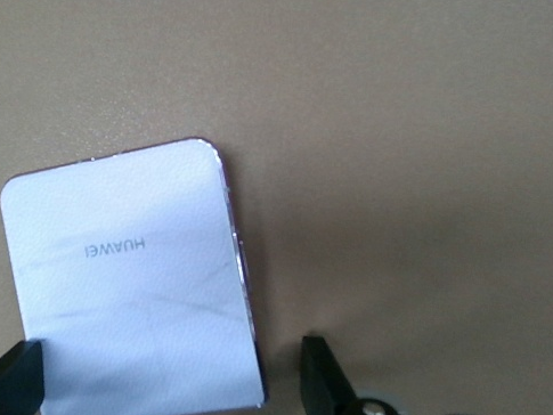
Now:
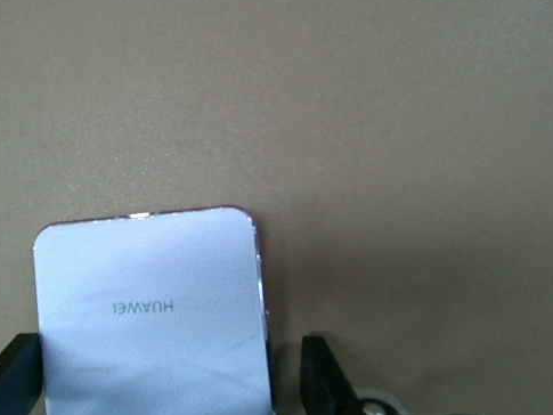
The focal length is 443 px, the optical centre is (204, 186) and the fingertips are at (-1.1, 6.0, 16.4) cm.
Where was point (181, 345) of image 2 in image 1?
[155, 281]
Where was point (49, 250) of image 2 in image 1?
[16, 201]
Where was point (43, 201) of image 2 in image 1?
[9, 156]
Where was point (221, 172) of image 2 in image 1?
[186, 109]
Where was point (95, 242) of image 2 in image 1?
[60, 188]
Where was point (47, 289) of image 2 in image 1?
[18, 240]
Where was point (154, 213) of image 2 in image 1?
[117, 153]
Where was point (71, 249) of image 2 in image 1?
[37, 197]
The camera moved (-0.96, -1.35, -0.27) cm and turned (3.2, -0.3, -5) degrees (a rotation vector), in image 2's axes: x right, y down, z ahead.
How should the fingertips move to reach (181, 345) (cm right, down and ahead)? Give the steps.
In image 1: (155, 281)
Lens distortion: small
Corrected for the turn = (155, 281) rotated by (-3.2, 0.3, 5) degrees = (147, 302)
Shift in y = 302 - 345 = -43 px
Pixels from centre = 302 - 186 = 116 px
Depth = (focal length * move down - pixels from centre * move ahead) / shift = (443 * (-1.35) - 116 * (-0.27)) / (-43) = (-598.05 - (-31.32)) / (-43) = -566.73 / (-43) = 13.2 cm
Right of the camera = (x - centre x) * depth / focal length = (181 - 204) * 13.2 / 443 = -0.7 cm
Down from the camera = (y - centre y) * depth / focal length = (345 - 186) * 13.2 / 443 = 4.7 cm
From the fingertips = (right, down, depth) - fingertips = (-0.7, 4.7, 13.2) - (-1.1, 6.0, 16.4) = (0.4, -1.3, -3.2) cm
Between the fingers? maybe
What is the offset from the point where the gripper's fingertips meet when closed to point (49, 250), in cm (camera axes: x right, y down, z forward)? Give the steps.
In image 1: (16, 201)
Lens distortion: small
Corrected for the turn = (16, 201) rotated by (-3.2, 0.3, 5) degrees = (17, 209)
Shift in y = 209 - 250 = -41 px
Pixels from centre = 209 - 186 = 23 px
Depth = (focal length * move down - pixels from centre * move ahead) / shift = (443 * (-1.35) - 23 * (-0.27)) / (-41) = (-598.05 - (-6.21)) / (-41) = -591.84 / (-41) = 14.4 cm
Right of the camera = (x - centre x) * depth / focal length = (49 - 204) * 14.4 / 443 = -5.0 cm
Down from the camera = (y - centre y) * depth / focal length = (250 - 186) * 14.4 / 443 = 2.1 cm
From the fingertips = (right, down, depth) - fingertips = (-5.0, 2.1, 14.4) - (-1.1, 6.0, 16.4) = (-3.9, -3.9, -2.0) cm
Between the fingers? no
